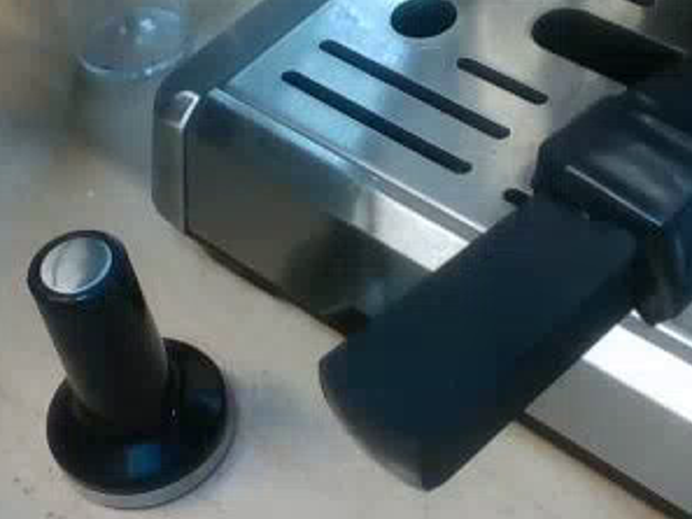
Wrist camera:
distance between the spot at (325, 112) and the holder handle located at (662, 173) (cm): 18.7
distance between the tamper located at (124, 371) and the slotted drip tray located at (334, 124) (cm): 8.6
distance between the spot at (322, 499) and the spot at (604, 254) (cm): 18.4
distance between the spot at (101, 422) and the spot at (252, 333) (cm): 5.9
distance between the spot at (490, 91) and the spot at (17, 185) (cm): 17.0
